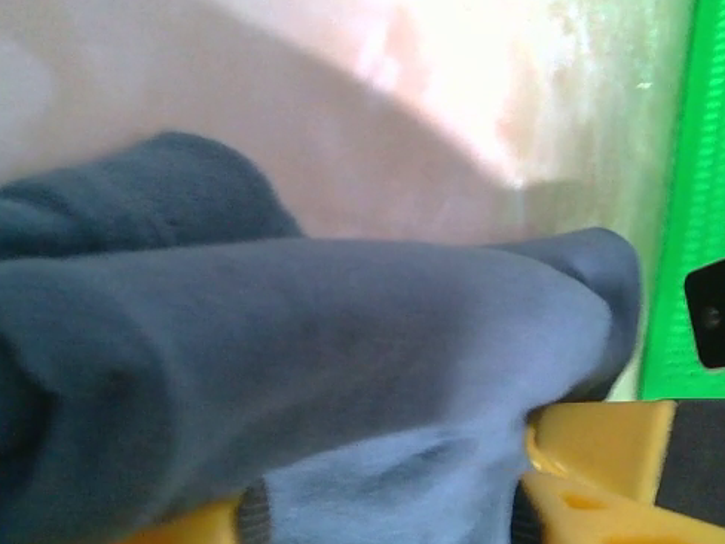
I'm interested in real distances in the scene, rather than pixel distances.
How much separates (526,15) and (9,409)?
175 millimetres

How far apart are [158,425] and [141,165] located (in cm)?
3.9

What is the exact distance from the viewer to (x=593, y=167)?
24.6 cm

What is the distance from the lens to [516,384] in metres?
0.144

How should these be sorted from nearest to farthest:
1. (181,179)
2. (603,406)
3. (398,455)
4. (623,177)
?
(181,179) < (398,455) < (603,406) < (623,177)

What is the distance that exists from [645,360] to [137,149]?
0.347 metres

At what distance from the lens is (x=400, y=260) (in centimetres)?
11.0

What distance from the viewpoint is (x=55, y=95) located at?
0.253 feet

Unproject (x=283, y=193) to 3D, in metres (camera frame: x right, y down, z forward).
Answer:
(-0.015, -0.014, 0.110)

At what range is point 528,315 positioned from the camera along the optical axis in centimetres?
13.6

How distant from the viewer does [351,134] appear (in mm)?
123

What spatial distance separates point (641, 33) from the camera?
28.0 cm

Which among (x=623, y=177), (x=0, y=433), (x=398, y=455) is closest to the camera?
(x=0, y=433)

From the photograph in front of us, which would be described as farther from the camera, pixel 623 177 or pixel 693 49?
pixel 693 49

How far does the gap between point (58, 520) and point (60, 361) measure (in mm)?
18

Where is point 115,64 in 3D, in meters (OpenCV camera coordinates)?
(-0.034, -0.029, 0.083)

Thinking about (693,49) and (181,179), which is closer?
(181,179)

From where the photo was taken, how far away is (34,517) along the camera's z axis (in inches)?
2.51

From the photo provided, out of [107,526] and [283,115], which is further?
[283,115]

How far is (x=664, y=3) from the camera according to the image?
1.012ft

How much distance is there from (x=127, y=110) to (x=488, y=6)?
11.4cm

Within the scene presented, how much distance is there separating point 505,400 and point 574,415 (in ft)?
0.143

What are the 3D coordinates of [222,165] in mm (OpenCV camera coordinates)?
(-22, -17, 95)
